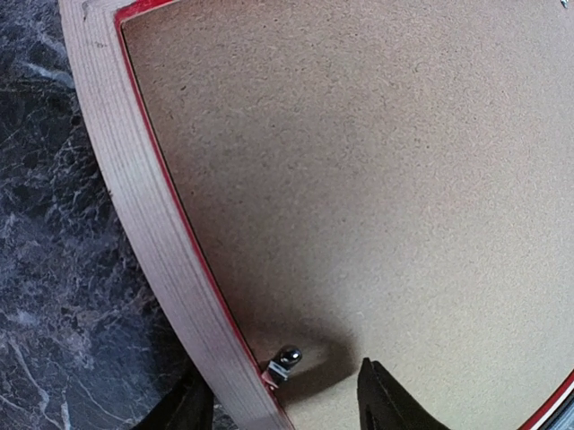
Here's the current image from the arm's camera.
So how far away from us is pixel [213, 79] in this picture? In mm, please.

91 millimeters.

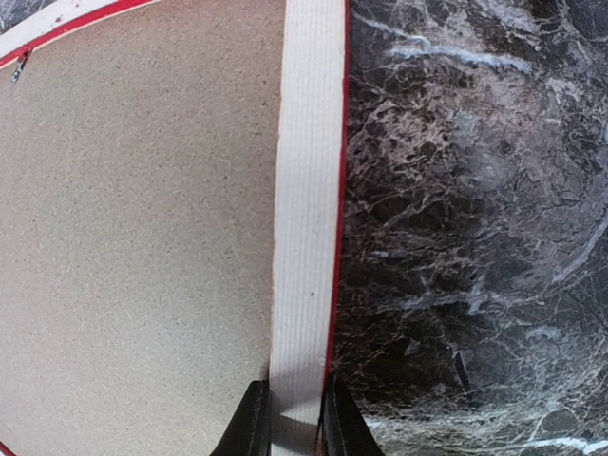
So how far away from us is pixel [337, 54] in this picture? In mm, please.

80 millimeters.

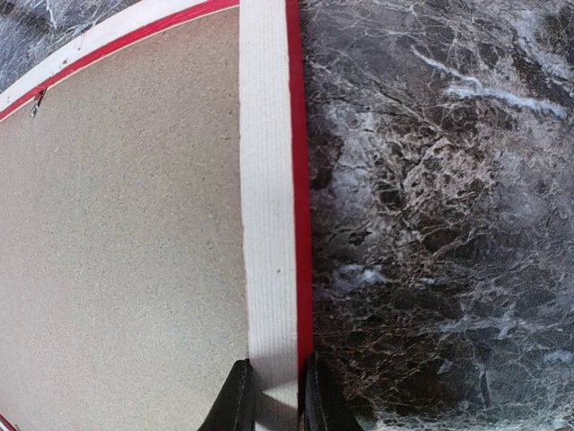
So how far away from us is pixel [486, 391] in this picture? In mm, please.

81 millimeters.

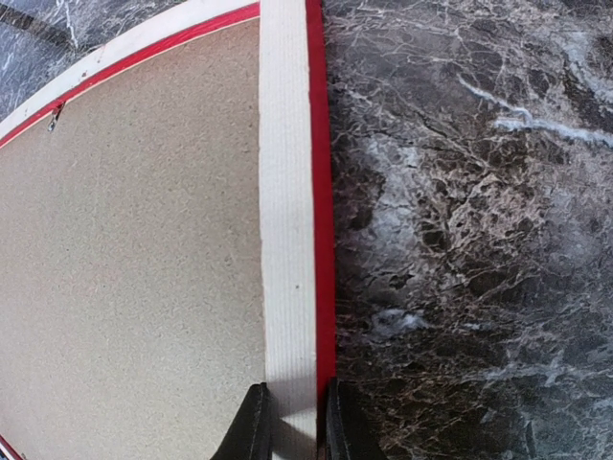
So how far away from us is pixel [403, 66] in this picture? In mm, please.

94 millimeters.

